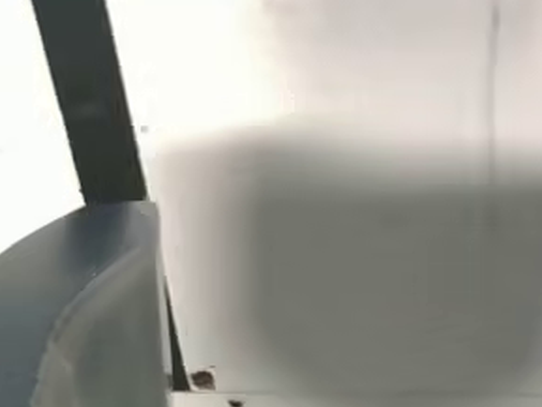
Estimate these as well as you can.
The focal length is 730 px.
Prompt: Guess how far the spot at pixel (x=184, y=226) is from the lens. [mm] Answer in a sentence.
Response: The estimated depth of the spot at pixel (x=184, y=226) from the camera is 215 mm.

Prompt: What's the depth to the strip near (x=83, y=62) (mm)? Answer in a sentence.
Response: Seen from the camera, the strip near (x=83, y=62) lies at a depth of 194 mm.

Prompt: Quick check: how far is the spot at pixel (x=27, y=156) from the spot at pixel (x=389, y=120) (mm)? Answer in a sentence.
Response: From the spot at pixel (x=27, y=156) to the spot at pixel (x=389, y=120) it is 101 mm.

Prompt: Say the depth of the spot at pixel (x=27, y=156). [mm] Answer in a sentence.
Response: The depth of the spot at pixel (x=27, y=156) is 208 mm.

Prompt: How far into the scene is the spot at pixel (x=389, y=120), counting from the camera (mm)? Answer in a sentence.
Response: The spot at pixel (x=389, y=120) is at a depth of 197 mm.

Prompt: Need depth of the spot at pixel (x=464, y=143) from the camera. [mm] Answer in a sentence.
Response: From the look of it, the spot at pixel (x=464, y=143) is 198 mm from the camera.

